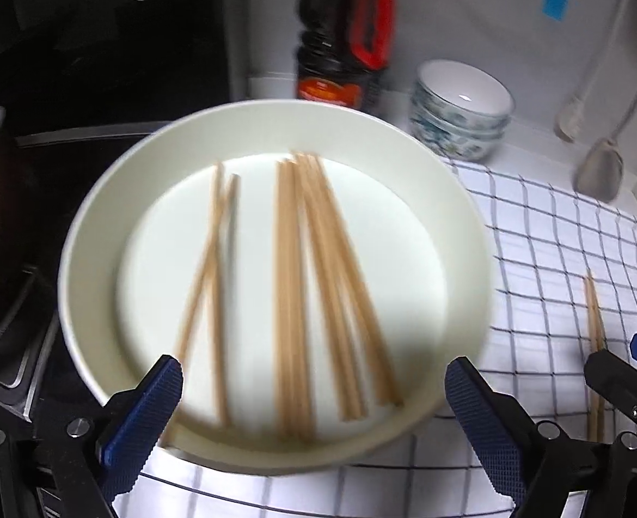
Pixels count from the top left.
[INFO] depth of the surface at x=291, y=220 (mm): 269
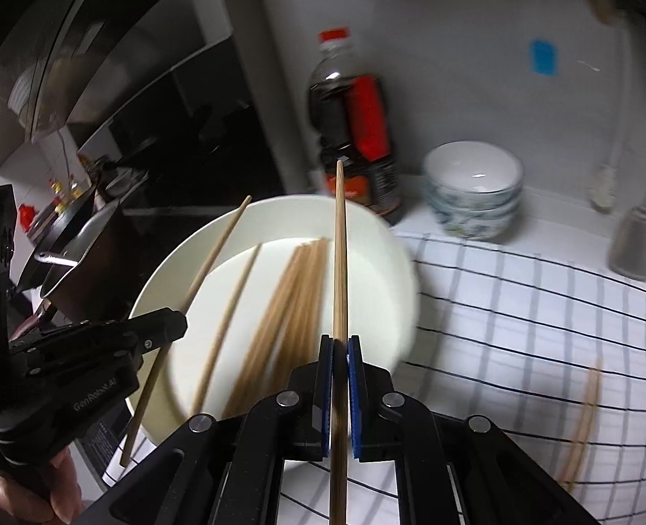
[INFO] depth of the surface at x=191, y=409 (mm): 218
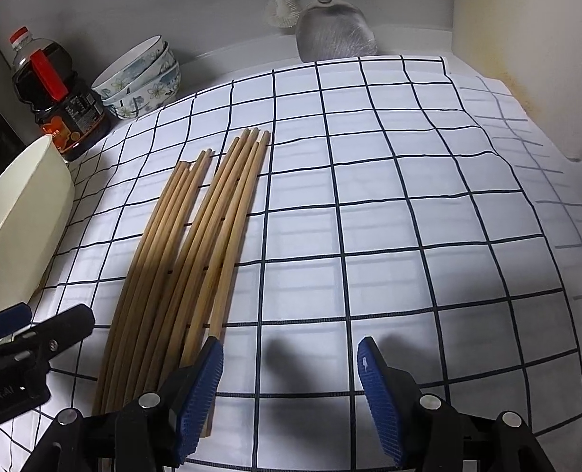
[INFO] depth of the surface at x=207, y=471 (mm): 106
